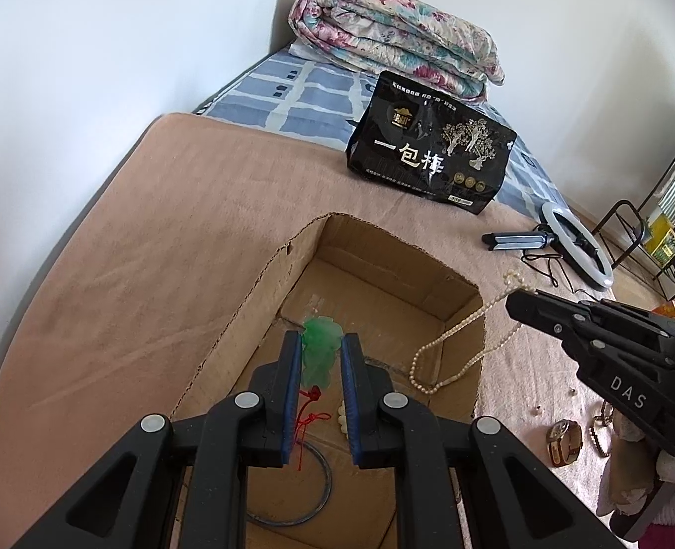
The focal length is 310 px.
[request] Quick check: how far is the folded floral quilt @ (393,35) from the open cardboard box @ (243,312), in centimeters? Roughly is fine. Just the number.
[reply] 103
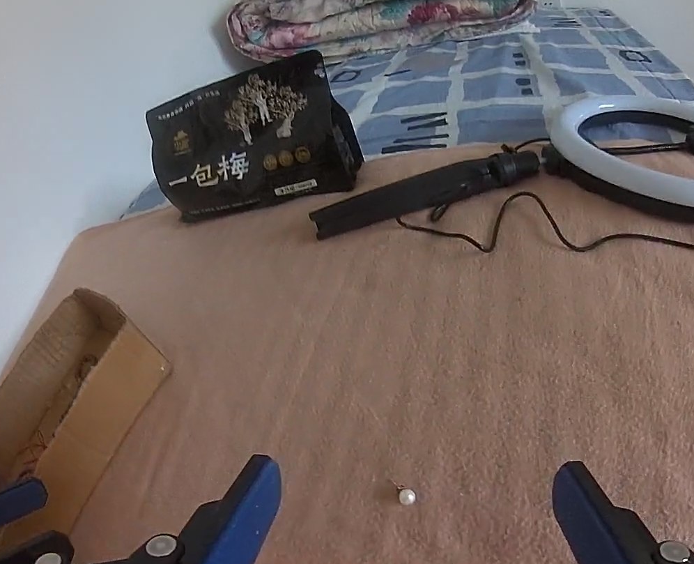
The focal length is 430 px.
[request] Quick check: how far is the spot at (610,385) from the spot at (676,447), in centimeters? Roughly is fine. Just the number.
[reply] 6
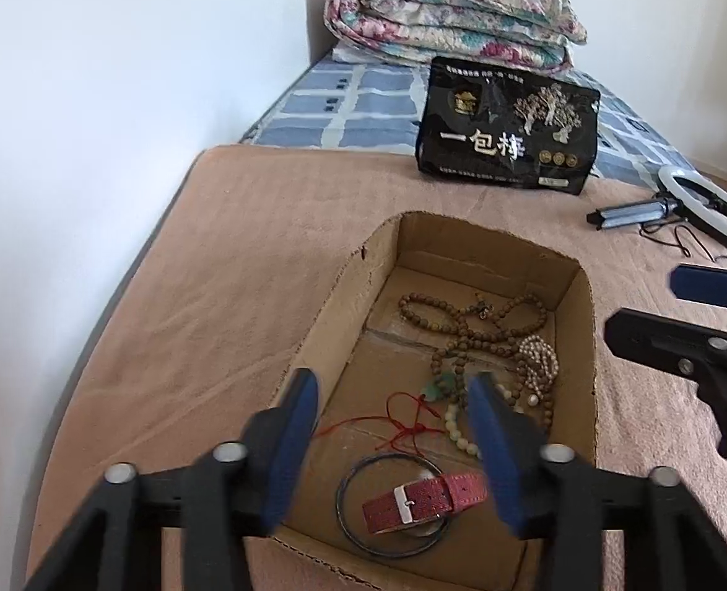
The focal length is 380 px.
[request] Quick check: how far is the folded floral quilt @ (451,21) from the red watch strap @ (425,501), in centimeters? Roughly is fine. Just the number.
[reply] 113
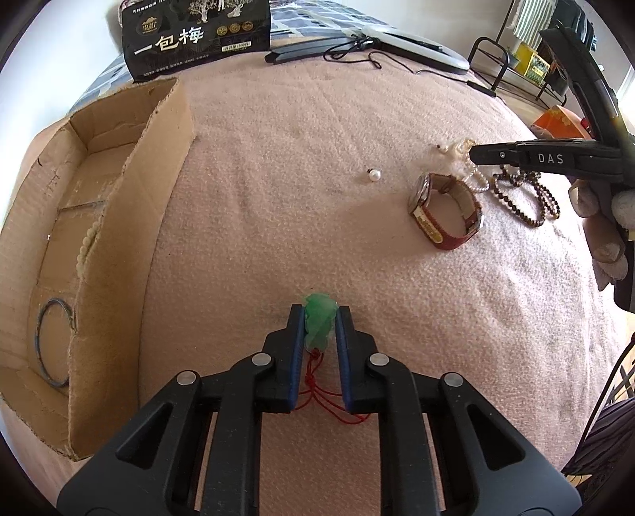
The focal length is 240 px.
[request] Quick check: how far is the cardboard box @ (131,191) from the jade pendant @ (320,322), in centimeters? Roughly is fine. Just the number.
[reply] 13
